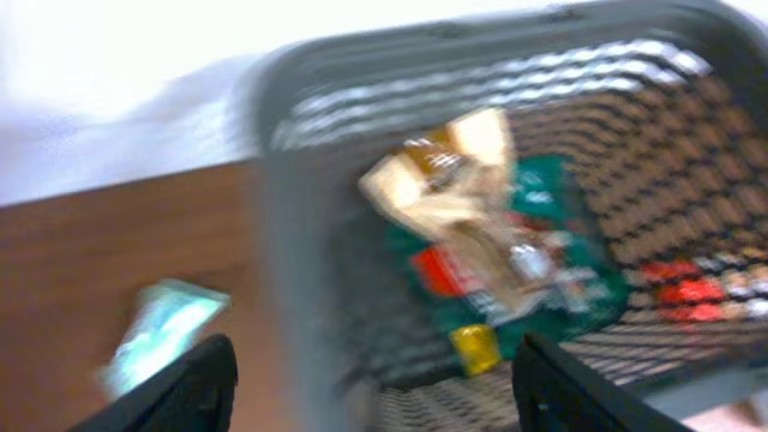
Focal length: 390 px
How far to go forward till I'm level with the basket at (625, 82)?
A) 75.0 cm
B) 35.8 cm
B

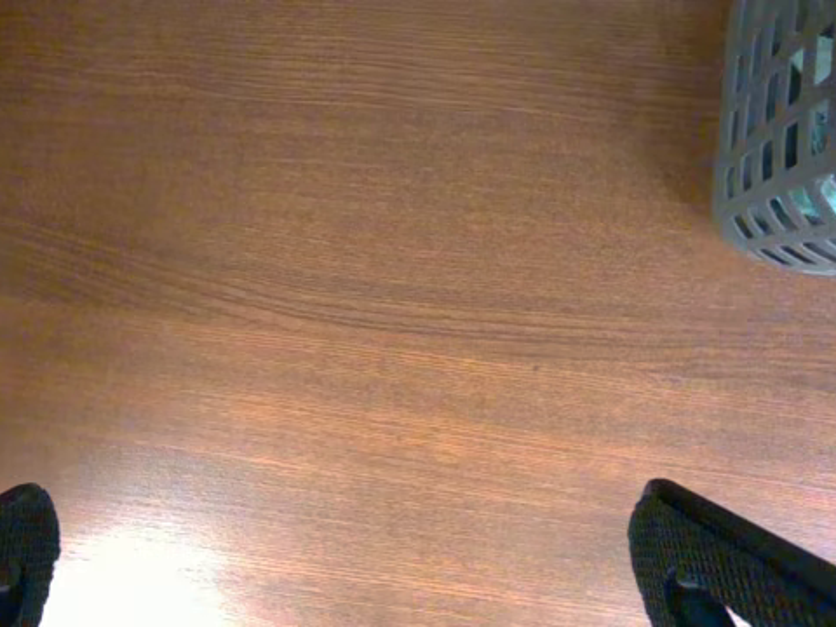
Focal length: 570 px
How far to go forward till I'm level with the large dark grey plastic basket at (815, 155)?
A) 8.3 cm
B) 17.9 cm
B

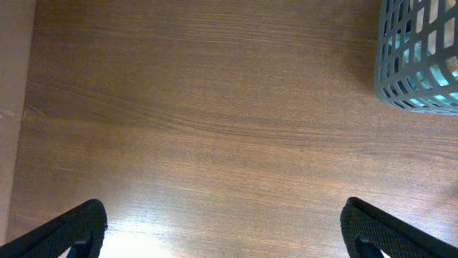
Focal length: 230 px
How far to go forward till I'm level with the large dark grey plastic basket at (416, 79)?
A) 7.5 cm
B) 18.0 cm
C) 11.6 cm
B

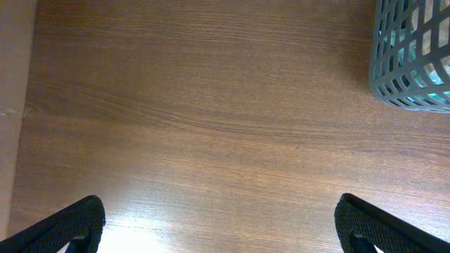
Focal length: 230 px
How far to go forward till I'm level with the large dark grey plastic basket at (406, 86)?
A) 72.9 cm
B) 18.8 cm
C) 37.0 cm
B

